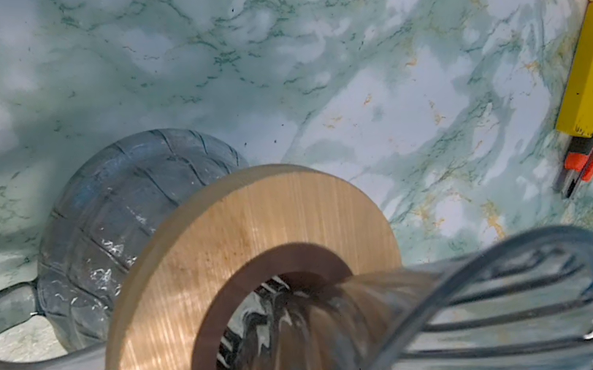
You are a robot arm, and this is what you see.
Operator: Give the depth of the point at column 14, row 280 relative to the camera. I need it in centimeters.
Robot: 19
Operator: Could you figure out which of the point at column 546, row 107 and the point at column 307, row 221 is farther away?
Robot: point at column 546, row 107
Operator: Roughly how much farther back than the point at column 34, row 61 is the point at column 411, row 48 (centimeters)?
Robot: 12
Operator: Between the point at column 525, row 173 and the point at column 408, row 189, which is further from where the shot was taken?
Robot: point at column 525, row 173
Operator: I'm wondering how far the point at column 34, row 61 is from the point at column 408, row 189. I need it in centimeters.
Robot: 23
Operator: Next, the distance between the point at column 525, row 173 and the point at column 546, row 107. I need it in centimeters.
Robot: 5
